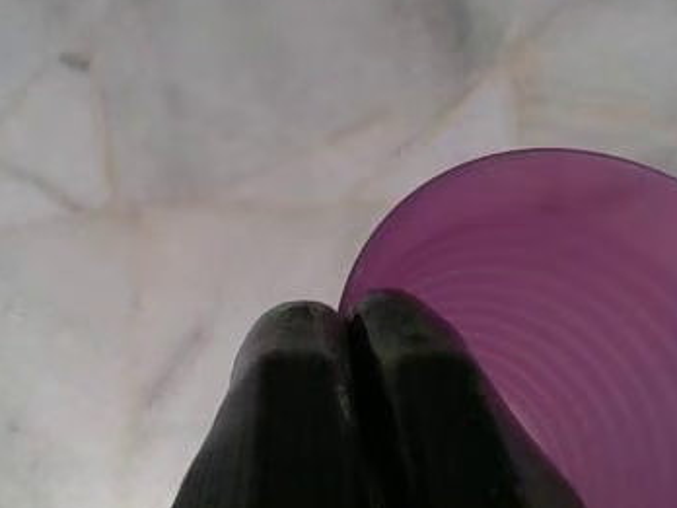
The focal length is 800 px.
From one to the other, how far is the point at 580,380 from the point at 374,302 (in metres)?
0.069

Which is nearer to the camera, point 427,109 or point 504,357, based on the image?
point 504,357

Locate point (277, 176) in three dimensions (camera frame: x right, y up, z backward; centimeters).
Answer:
(-5.8, 7.3, -74.3)

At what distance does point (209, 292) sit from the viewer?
0.729m

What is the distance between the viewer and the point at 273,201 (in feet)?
2.422

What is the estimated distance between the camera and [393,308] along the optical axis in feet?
0.291

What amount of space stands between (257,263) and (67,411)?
22.9 cm

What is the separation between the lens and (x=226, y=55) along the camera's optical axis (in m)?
0.781

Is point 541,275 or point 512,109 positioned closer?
point 541,275

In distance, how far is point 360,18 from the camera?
0.775 metres

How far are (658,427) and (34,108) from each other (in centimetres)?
76.6

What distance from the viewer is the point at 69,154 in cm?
77.5

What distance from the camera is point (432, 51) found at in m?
0.755

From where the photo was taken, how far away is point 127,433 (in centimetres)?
71.7

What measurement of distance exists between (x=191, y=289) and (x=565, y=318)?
0.614m

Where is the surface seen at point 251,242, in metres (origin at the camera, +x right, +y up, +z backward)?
(-0.081, 0.010, -0.733)

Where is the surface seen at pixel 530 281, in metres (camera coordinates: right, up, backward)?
(0.034, -0.005, -0.144)

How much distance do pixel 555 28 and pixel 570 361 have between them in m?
0.656

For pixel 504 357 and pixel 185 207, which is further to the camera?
pixel 185 207

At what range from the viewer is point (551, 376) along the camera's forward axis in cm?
14.7

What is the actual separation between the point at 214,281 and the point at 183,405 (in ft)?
0.387
